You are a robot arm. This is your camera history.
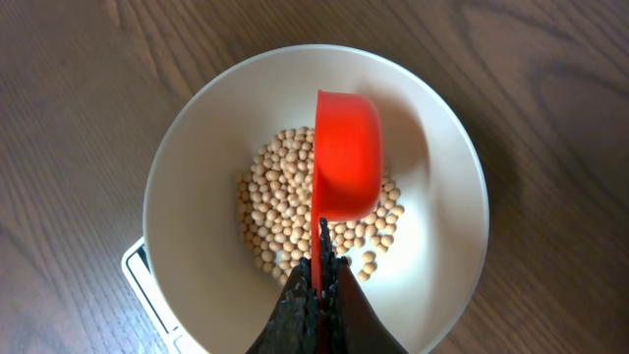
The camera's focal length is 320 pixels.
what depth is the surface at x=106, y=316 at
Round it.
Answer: The range from the camera to the surface at x=106, y=316 is 26 cm.
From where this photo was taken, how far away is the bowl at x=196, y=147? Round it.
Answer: Seen from the camera, the bowl at x=196, y=147 lies at a depth of 18 cm.
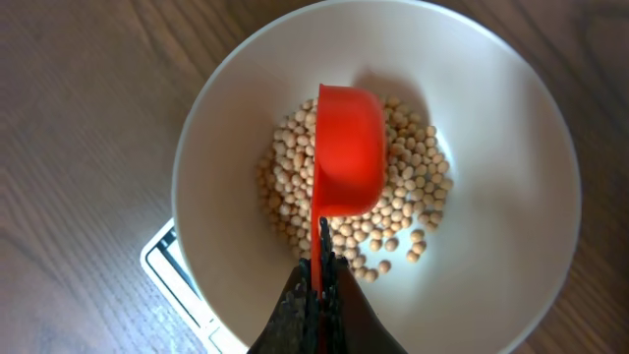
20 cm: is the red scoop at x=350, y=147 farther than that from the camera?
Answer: no
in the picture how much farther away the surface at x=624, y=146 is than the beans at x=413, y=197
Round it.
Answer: The range offset of the surface at x=624, y=146 beyond the beans at x=413, y=197 is 3 cm.
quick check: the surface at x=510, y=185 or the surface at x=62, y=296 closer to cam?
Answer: Between the surface at x=510, y=185 and the surface at x=62, y=296, the lens is nearest to the surface at x=510, y=185.
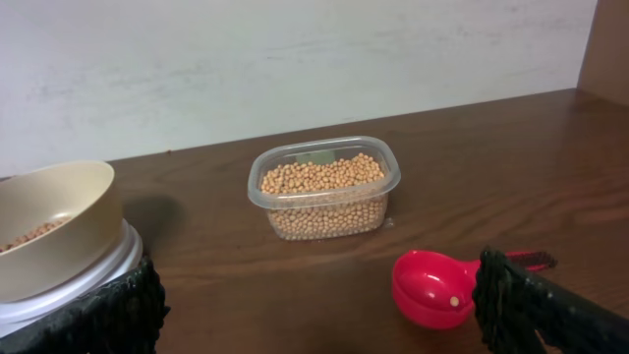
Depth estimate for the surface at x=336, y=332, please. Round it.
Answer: The depth of the surface at x=336, y=332 is 26 cm.
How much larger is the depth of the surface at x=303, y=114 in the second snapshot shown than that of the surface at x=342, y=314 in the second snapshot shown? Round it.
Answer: The extra depth of the surface at x=303, y=114 in the second snapshot shown over the surface at x=342, y=314 in the second snapshot shown is 13 cm.
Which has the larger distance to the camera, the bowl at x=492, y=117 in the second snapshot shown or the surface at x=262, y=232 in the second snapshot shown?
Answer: In terms of distance to the camera, between the bowl at x=492, y=117 in the second snapshot shown and the surface at x=262, y=232 in the second snapshot shown the larger belongs to the surface at x=262, y=232 in the second snapshot shown.
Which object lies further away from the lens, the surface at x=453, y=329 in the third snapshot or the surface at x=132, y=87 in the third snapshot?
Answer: Depth comparison of the surface at x=453, y=329 in the third snapshot and the surface at x=132, y=87 in the third snapshot: the farther is the surface at x=132, y=87 in the third snapshot.
